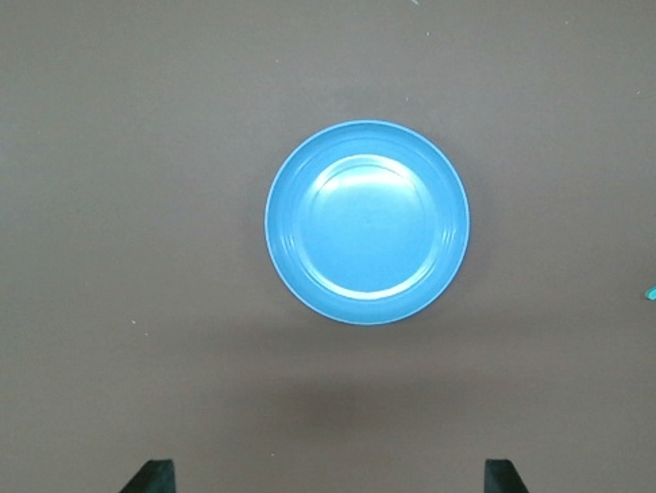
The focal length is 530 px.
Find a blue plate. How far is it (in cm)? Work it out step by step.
Pixel: (367, 205)
Opposite edges: (265, 222), (469, 222)
Size in the image = 469 − 265 = 204 px
True size ≈ 19.8 cm
Depth = focal length × true size / size in the image = 530 × 19.8 / 204 = 51.4 cm
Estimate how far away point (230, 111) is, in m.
0.52
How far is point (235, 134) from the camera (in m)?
0.52
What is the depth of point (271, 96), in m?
0.51
